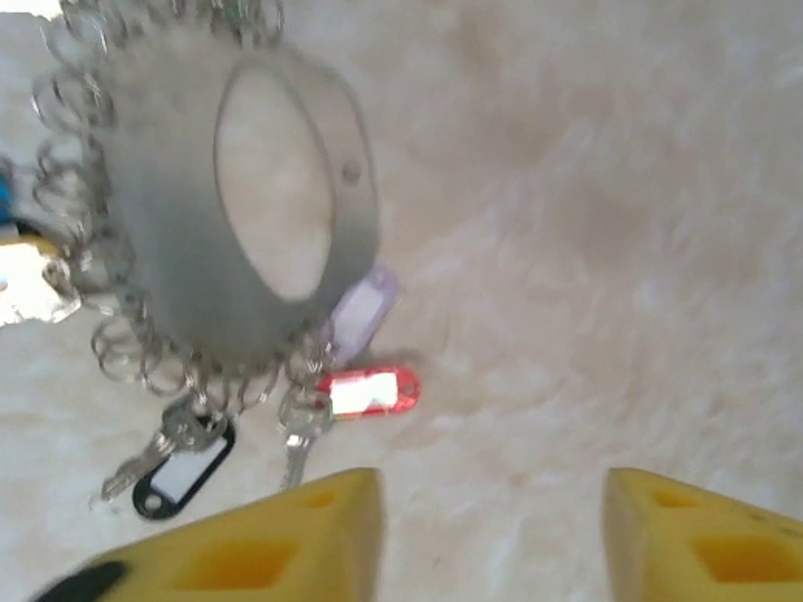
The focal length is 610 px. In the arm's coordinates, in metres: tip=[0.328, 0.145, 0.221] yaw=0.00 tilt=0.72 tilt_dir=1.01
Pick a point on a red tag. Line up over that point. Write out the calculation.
Red tag: at (372, 392)
Going straight down, the gripper lands at: (298, 404)
Gap right in the image ≈ 0.033 m
Gap up in the image ≈ 0.005 m
Image right, in the arm's axes = (cos(yaw), sin(yaw)) = (cos(0.00), sin(0.00)) = (1.000, 0.000)
Image up, in the arm's axes = (-sin(yaw), cos(yaw)) = (0.000, 1.000)
Move = gap right · image right + gap up · image up = 0.033 · (1.000, 0.000) + 0.005 · (0.000, 1.000) = (0.033, 0.005) m
Goal = tip + move = (0.328, 0.145) + (0.033, 0.005) = (0.361, 0.150) m
Length of the move = √(0.033² + 0.005²) = 0.033 m
Already lined up (within 0.02 m)? 0.033 ≥ 0.02, so no
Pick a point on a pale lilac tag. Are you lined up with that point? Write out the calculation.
Pale lilac tag: at (369, 301)
Going straight down, the gripper lands at: (298, 404)
Gap right in the image ≈ 0.032 m
Gap up in the image ≈ 0.049 m
Image right, in the arm's axes = (cos(yaw), sin(yaw)) = (cos(0.00), sin(0.00)) = (1.000, 0.000)
Image up, in the arm's axes = (-sin(yaw), cos(yaw)) = (0.000, 1.000)
Move = gap right · image right + gap up · image up = 0.032 · (1.000, 0.000) + 0.049 · (0.000, 1.000) = (0.032, 0.049) m
Goal = tip + move = (0.328, 0.145) + (0.032, 0.049) = (0.360, 0.194) m
Length of the move = √(0.032² + 0.049²) = 0.059 m
Lined up (within 0.02 m)? 0.059 ≥ 0.02, so no
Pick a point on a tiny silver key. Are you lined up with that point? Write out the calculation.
Tiny silver key: at (183, 430)
Going straight down, the gripper lands at: (298, 404)
Gap right in the image ≈ -0.048 m
Gap up in the image ≈ -0.010 m
Image right, in the arm's axes = (cos(yaw), sin(yaw)) = (cos(0.00), sin(0.00)) = (1.000, 0.000)
Image up, in the arm's axes = (-sin(yaw), cos(yaw)) = (0.000, 1.000)
Move = gap right · image right + gap up · image up = -0.048 · (1.000, 0.000) + (-0.010) · (0.000, 1.000) = (-0.048, -0.010) m
Goal = tip + move = (0.328, 0.145) + (-0.048, -0.010) = (0.280, 0.135) m
Length of the move = √((-0.048)² + (-0.010)²) = 0.049 m
Lined up (within 0.02 m)? 0.049 ≥ 0.02, so no
